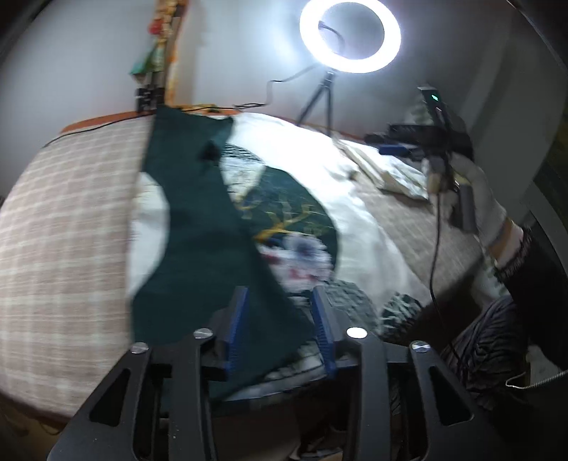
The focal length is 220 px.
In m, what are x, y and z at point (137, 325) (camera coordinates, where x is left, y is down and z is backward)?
(0.116, 0.071, -0.138)

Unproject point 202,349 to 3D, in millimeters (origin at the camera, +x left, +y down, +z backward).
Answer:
(29, 41, -69)

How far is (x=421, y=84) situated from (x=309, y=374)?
3.422ft

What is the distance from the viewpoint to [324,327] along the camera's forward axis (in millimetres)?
83

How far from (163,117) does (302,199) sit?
36.7cm

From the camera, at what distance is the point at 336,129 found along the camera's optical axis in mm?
695

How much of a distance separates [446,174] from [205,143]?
0.375 meters

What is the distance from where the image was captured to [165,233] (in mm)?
206

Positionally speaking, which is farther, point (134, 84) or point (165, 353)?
point (134, 84)

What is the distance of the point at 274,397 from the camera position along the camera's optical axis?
0.457ft

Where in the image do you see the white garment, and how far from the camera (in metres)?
(359, 227), 0.320 metres

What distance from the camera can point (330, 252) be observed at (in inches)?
10.23

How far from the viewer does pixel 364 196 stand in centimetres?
40.3

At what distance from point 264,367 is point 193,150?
1.106 ft

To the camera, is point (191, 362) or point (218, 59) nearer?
point (191, 362)

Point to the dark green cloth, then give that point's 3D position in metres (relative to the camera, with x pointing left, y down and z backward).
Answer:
(185, 227), at (0.104, -0.011, -0.219)

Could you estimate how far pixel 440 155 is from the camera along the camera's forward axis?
0.633ft

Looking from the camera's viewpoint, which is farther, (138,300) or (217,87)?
(217,87)

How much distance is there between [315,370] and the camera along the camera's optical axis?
15.9 centimetres

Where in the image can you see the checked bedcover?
(64, 220)
